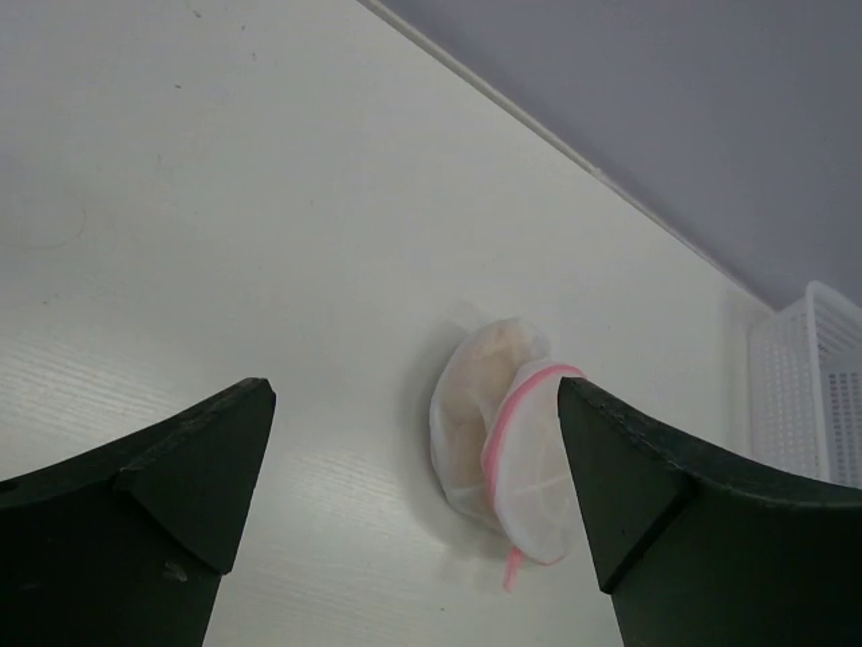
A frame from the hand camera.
The bag at column 499, row 452 within 360 millimetres of the fingers' ends? Answer yes or no.
Answer: yes
